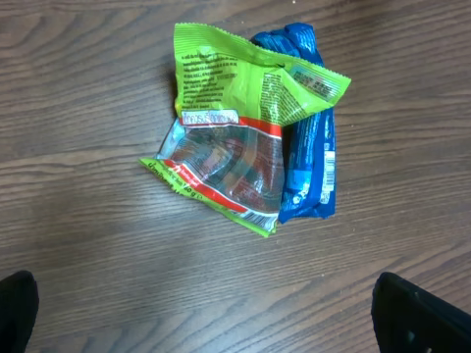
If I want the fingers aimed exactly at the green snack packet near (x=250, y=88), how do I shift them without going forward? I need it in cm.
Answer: 4 to the right, then 3 up
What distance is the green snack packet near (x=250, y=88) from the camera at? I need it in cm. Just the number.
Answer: 25
